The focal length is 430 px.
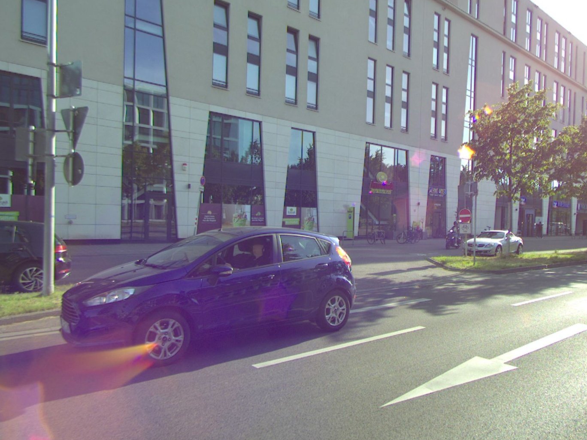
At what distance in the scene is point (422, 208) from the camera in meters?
34.6

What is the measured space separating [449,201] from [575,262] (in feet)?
64.1

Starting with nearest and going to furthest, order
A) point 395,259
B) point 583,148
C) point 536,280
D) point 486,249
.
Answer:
point 536,280 < point 395,259 < point 486,249 < point 583,148

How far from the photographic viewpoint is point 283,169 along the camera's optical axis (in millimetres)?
26107

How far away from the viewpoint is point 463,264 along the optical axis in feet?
48.4

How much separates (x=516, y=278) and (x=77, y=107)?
1212 centimetres

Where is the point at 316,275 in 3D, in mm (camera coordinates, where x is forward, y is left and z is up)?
(5853, -315, -740)

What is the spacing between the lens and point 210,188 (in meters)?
23.5

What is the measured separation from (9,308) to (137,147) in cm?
1874

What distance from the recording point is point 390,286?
34.6ft

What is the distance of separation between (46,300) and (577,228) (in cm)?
6377

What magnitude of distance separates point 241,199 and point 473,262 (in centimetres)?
1369

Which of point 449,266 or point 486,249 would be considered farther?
point 486,249

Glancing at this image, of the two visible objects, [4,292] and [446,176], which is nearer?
[4,292]

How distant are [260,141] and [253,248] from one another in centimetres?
1930

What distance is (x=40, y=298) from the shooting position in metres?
7.59

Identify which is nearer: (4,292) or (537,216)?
(4,292)

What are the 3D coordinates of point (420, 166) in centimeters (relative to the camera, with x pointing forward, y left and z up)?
(3428, -1036, 425)

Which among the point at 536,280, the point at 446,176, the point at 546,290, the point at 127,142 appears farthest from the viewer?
the point at 446,176

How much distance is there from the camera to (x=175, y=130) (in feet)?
72.4

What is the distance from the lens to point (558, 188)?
23523mm

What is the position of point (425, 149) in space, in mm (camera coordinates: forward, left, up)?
(34654, -10937, 5599)

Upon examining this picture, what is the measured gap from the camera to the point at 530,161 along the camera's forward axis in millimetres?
15721
